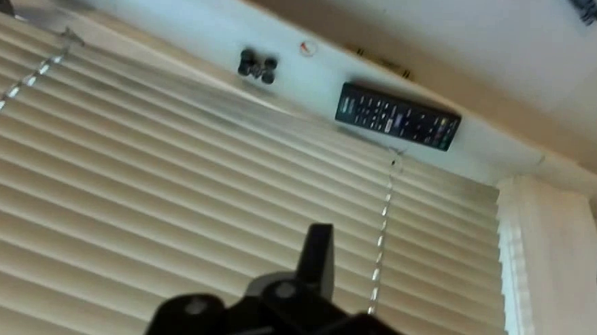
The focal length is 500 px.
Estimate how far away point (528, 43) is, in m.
0.551
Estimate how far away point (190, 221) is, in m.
0.409
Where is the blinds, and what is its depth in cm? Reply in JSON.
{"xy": [135, 202], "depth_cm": 39.9}
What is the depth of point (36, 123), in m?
0.412
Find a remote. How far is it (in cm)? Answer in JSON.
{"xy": [398, 116], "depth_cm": 53.7}
